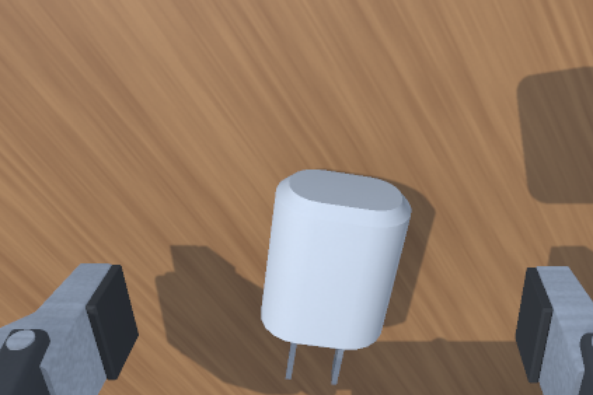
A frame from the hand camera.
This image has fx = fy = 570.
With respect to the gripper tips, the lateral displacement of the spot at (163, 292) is 4.8 centimeters to the left.
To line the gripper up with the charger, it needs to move 0.2 centimeters to the right.
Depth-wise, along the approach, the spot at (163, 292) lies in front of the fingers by 2.3 centimeters.
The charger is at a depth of 13.0 centimeters.
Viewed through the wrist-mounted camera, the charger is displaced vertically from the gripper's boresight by 0.9 centimeters up.
